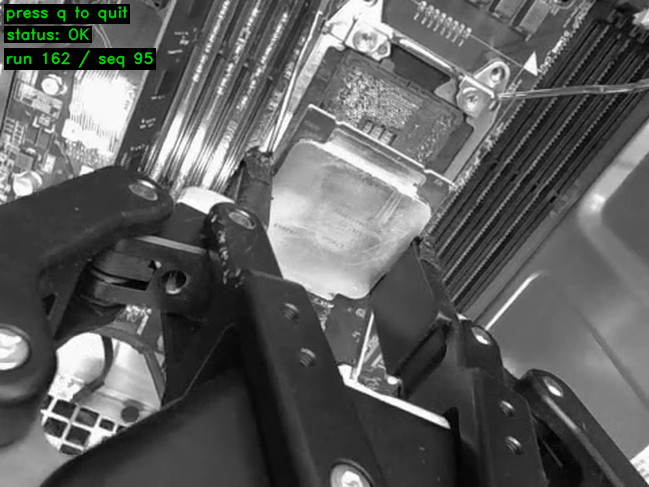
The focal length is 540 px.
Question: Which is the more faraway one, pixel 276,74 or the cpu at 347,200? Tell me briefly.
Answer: Pixel 276,74 is the farther one.

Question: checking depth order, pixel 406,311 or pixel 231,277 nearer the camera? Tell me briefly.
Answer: Closer: pixel 231,277

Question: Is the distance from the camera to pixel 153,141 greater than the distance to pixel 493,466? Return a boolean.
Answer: true

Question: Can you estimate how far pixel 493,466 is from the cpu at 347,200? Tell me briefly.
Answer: The distance is about 80 millimetres.

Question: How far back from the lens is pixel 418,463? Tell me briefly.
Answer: Somewhere near 80 millimetres.

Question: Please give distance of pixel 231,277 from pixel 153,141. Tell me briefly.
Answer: They're about 135 millimetres apart.

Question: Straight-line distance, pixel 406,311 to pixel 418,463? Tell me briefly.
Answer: Around 61 millimetres, point to point.

